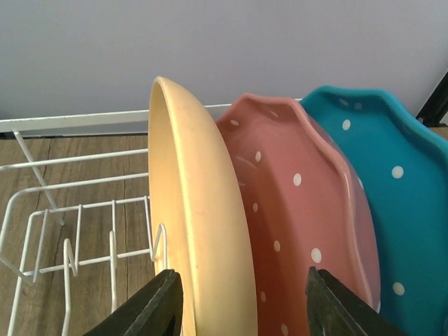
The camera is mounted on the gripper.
<question>In a top-bottom mirrored copy of this photo, which side shows the teal plate near x=407, y=195, left or right?
A: left
B: right</question>
<answer>B</answer>
<question>Suppose the salmon-red plate near x=300, y=225 gets nudged to the right in the picture; would it end up more centred?
A: no
B: yes</question>
<answer>A</answer>
<question>Which side of the salmon-red plate near x=300, y=225 do I nudge, right or left, so it ends up closer to the middle of the image?
A: left
B: right</question>
<answer>B</answer>
